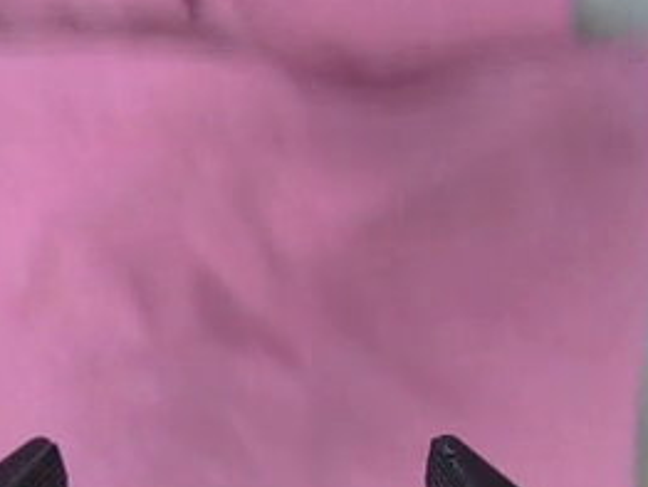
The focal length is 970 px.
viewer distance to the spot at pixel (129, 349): 9.6 inches
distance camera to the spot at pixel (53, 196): 9.4 inches
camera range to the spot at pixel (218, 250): 9.2 inches
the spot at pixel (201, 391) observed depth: 9.6 inches
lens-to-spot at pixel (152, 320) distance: 9.5 inches
